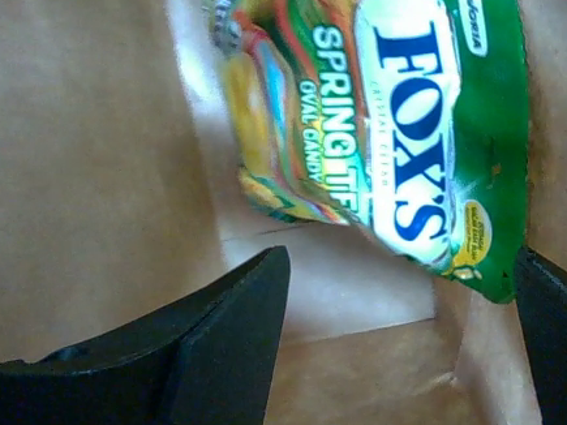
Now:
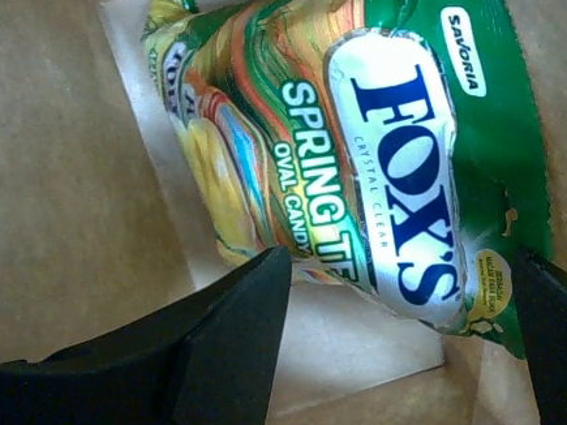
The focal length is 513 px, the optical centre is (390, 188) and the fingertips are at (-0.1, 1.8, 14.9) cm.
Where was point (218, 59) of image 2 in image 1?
[263, 1]
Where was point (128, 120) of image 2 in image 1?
[172, 56]
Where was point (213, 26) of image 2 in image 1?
out of view
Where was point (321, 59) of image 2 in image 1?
[350, 7]
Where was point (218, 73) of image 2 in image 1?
[261, 13]
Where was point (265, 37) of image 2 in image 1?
out of view
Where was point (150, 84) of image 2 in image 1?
[199, 20]
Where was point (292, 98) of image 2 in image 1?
[322, 41]
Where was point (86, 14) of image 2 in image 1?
out of view
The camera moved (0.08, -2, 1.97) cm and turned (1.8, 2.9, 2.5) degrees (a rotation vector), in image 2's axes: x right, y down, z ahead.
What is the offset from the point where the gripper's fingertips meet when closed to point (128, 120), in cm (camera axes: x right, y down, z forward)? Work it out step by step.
In image 1: (172, 56)
Lens distortion: small
With the camera's turn undone = (172, 56) rotated by (-1.8, -2.9, -2.5) degrees = (137, 80)
Shift in y = 80 - 120 = -40 px
Pixels from centre = 80 - 188 = -108 px
Depth = (focal length × move down - pixels from centre × move ahead) / shift = (513 × (-2) - (-108) × 1.97) / (-40) = (-1026 - (-212.76)) / (-40) = -813.24 / (-40) = 20.3 cm
Right of the camera = (x - centre x) × depth / focal length = (128 - 390) × 20.3 / 513 = -10.4 cm
Down from the camera = (y - centre y) × depth / focal length = (120 - 188) × 20.3 / 513 = -2.7 cm
Offset = (right, down, depth) - fingertips = (-10.4, -2.7, 20.3) - (-0.1, 1.8, 14.9) = (-10.3, -4.5, 5.4) cm
Between the fingers? no
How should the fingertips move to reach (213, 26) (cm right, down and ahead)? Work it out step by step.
In image 1: out of view, so can't triangulate
Depth ≈ 17.5 cm
Right of the camera = (x - centre x) × depth / focal length = (213 - 390) × 17.5 / 513 = -6.0 cm
Down from the camera = (y - centre y) × depth / focal length = (26 - 188) × 17.5 / 513 = -5.5 cm
Offset = (right, down, depth) - fingertips = (-6.0, -5.5, 17.5) - (-0.1, 1.8, 14.9) = (-5.9, -7.3, 2.6) cm
Between the fingers? no
